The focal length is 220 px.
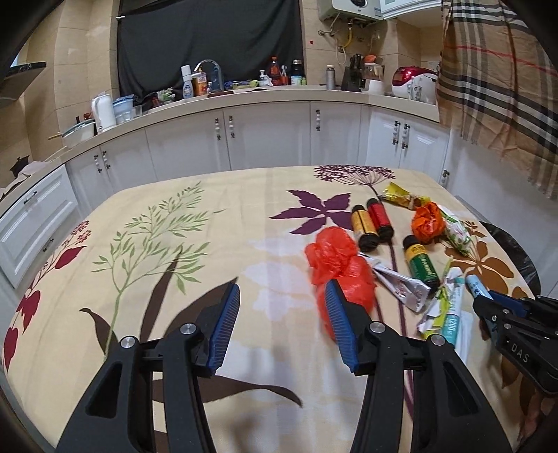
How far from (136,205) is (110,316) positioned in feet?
0.843

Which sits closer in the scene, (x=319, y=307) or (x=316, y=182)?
(x=319, y=307)

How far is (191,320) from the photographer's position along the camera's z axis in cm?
15.6

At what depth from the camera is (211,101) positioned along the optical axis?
832 mm

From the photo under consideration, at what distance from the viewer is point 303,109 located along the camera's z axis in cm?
94.3

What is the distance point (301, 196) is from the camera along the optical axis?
0.315 m

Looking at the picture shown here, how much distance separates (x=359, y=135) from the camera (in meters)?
1.059

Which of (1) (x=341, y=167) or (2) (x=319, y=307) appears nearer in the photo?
(2) (x=319, y=307)

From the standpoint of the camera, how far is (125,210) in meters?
0.328

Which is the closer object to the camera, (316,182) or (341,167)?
(316,182)

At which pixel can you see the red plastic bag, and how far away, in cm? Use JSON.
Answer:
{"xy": [338, 265], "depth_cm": 15.5}

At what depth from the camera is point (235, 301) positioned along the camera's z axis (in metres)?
0.109

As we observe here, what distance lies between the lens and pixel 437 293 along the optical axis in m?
0.142

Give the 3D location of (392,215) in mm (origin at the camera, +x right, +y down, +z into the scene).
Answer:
(151, -26, 266)

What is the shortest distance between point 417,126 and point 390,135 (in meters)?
0.204

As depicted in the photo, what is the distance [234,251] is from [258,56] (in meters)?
1.615

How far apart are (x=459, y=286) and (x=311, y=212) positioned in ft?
0.661

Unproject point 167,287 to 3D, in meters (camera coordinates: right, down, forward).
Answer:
(-0.112, 0.053, 0.183)
